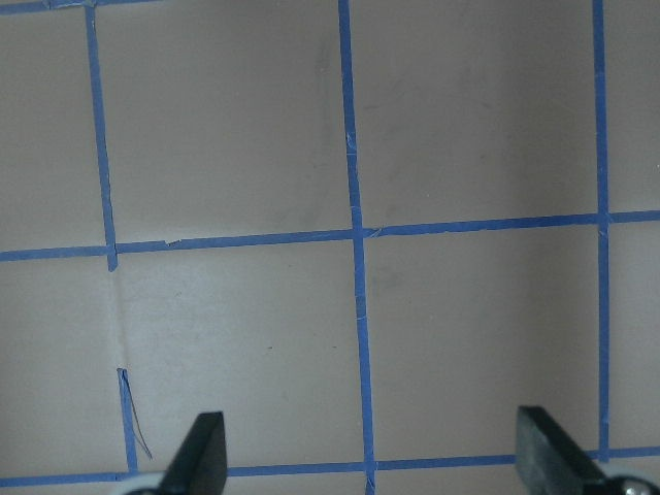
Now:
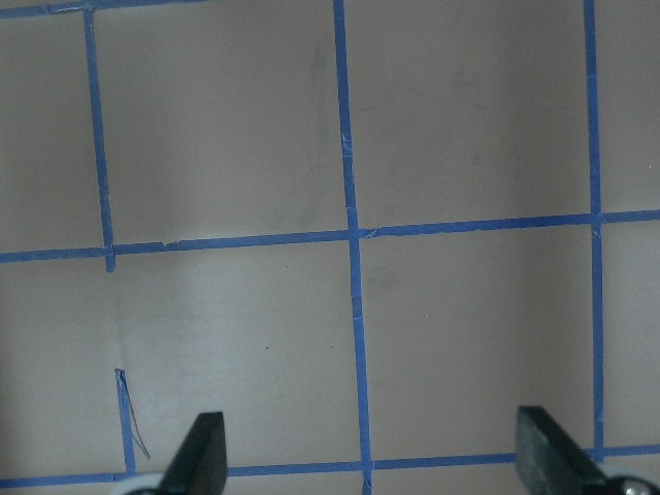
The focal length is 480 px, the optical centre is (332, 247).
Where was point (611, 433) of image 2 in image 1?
[616, 435]
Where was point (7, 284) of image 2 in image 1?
[8, 282]
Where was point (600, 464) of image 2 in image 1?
[602, 465]
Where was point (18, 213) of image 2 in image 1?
[19, 211]
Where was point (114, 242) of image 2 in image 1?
[117, 241]
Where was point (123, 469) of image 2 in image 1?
[125, 469]
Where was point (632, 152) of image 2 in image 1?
[640, 151]
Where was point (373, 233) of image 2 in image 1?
[378, 232]
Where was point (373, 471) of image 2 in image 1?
[377, 472]
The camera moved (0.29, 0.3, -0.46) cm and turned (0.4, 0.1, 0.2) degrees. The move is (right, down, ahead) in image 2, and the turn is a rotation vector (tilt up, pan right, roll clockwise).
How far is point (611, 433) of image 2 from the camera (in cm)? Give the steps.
Same point in image 1: (616, 435)
Lens distortion: small
Corrected for the turn = (616, 435) rotated by (-0.4, -0.1, -0.2) degrees = (616, 438)
Parallax in x = 616 - 611 = 5 px, too small to triangulate
Depth by eye ≈ 48.5 cm
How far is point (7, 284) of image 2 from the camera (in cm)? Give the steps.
Same point in image 1: (8, 282)
Lens distortion: small
Corrected for the turn = (8, 282) rotated by (-0.4, -0.1, -0.2) degrees = (7, 287)
Parallax in y = 287 - 284 = 3 px, too small to triangulate
Depth by eye ≈ 48.6 cm
